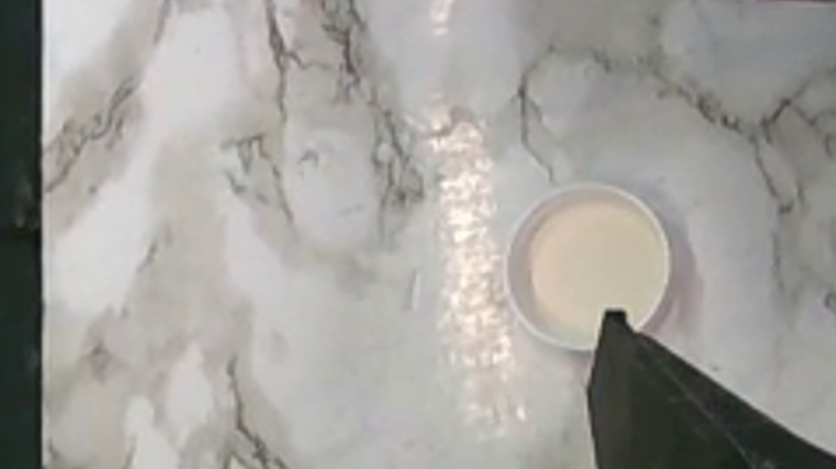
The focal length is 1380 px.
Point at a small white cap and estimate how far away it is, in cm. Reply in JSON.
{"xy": [592, 253], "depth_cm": 33.4}
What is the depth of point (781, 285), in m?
0.32
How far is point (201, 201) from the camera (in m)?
0.38
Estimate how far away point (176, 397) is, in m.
0.37
